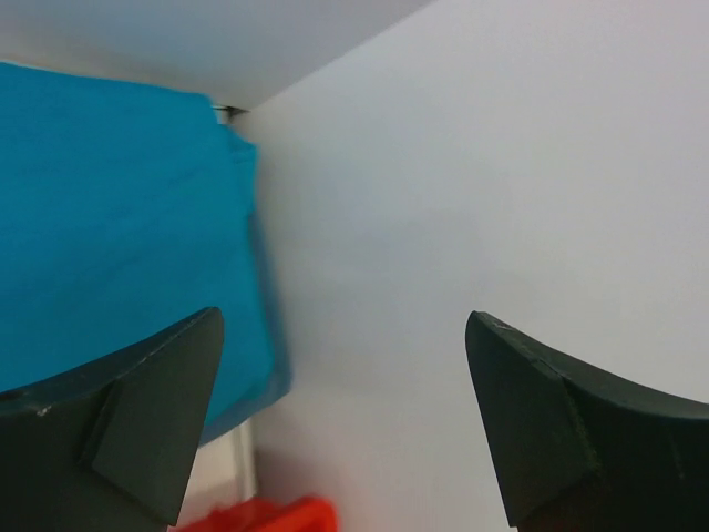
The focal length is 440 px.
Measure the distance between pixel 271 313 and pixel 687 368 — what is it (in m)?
0.280

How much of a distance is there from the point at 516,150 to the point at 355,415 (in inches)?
8.48

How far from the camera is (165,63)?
0.952 ft

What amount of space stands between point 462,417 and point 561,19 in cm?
22.2

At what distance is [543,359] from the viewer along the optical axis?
97mm

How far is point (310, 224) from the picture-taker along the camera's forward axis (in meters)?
0.344

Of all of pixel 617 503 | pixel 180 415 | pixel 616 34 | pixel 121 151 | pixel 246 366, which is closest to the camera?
pixel 617 503

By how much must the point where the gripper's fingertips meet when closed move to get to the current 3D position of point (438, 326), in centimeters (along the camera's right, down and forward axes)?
(5.6, 2.0, 12.2)

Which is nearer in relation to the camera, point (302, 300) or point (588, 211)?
point (588, 211)

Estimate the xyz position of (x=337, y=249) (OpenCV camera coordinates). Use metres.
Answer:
(-0.011, -0.011, 0.326)

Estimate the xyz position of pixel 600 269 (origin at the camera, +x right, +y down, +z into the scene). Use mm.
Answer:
(119, 3, 207)

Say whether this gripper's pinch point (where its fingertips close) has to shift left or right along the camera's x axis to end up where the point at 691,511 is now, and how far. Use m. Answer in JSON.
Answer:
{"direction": "right", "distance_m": 0.048}

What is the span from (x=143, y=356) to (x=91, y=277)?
17.9 cm

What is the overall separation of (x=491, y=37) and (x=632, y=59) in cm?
7.2

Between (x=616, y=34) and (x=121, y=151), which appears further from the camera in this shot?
(x=121, y=151)

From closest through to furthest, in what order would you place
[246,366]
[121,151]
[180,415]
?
[180,415]
[121,151]
[246,366]

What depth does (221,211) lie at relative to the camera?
0.313 meters

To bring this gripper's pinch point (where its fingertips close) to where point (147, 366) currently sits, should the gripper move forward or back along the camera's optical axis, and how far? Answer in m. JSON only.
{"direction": "back", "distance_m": 0.055}

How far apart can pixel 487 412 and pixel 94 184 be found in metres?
0.248

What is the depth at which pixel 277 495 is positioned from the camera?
370 mm

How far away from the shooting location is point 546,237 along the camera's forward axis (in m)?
0.223

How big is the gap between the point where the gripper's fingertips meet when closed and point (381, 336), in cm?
15.9

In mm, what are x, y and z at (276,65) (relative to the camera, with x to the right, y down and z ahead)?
(-54, -142, 311)

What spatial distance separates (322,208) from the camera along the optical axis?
13.09 inches

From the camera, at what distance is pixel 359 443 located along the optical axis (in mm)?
325

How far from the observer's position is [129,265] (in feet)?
0.860

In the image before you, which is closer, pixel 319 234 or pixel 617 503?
pixel 617 503
